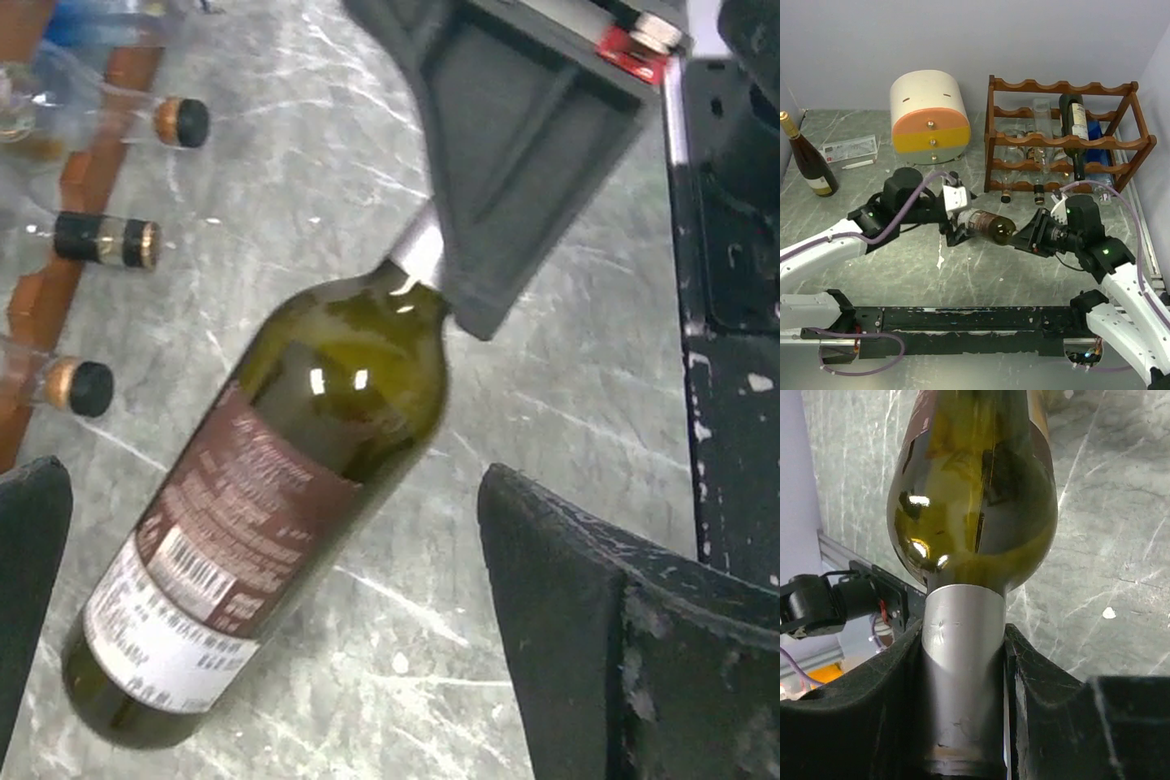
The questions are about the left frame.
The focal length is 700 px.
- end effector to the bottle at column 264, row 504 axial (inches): 1.3
